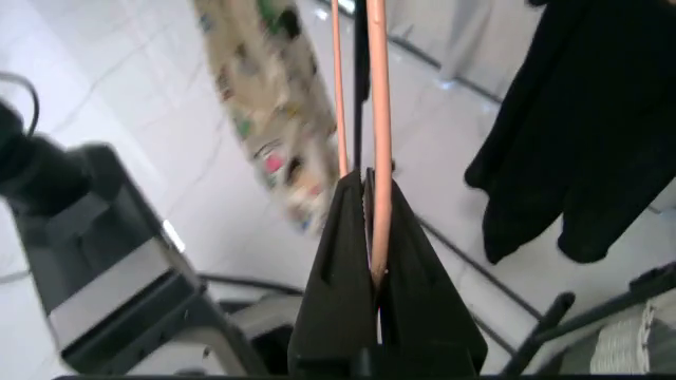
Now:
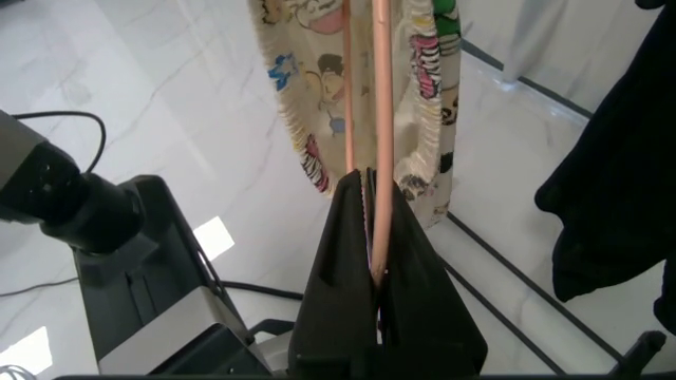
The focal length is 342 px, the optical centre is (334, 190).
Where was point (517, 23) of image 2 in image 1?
[450, 27]
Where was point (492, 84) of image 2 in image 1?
[432, 83]
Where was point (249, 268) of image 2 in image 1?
[200, 259]
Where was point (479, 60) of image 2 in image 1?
[420, 61]
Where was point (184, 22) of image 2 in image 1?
[125, 15]
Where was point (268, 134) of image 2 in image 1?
[218, 128]
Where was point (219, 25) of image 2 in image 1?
[163, 20]
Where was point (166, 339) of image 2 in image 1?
[119, 288]
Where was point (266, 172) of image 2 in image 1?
[216, 165]
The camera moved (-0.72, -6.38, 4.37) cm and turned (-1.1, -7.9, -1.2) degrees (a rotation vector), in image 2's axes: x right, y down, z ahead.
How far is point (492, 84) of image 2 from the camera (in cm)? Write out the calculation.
Same point in image 1: (432, 83)
Lens distortion: small
With the camera's turn undone = (432, 83) rotated by (1.1, 7.9, 1.2) degrees = (489, 73)
Shift in y = 73 - 84 = -11 px
Pixels from centre = 73 - 190 = -117 px
Depth = (focal length * move down - pixels from centre * move ahead) / shift = (342 * (-6.38) - (-117) * 4.37) / (-11) = (-2181.96 - (-511.29)) / (-11) = -1670.67 / (-11) = 151.9 cm
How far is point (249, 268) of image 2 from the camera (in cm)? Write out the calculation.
Same point in image 1: (200, 259)
Lens distortion: small
With the camera's turn undone = (200, 259) rotated by (1.1, 7.9, 1.2) degrees = (251, 247)
Shift in y = 247 - 268 = -21 px
Pixels from centre = 247 - 190 = 57 px
Depth = (focal length * move down - pixels from centre * move ahead) / shift = (342 * (-6.38) - 57 * 4.37) / (-21) = (-2181.96 - 249.09) / (-21) = -2431.05 / (-21) = 115.8 cm
